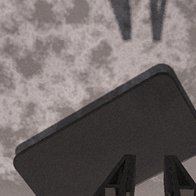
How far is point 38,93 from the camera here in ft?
0.704

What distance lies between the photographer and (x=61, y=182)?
22.1cm

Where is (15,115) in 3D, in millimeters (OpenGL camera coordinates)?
(-68, -16, -224)

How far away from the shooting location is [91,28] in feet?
0.628

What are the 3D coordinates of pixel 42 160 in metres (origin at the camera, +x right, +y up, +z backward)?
(-0.046, -0.054, -0.219)

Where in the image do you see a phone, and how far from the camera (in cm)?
(104, 140), 20.2 cm

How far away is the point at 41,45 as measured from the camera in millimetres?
204

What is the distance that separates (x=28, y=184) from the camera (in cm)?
22.8

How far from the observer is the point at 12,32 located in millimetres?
207

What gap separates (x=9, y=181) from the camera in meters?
0.242

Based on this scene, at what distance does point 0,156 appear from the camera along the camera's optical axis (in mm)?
237
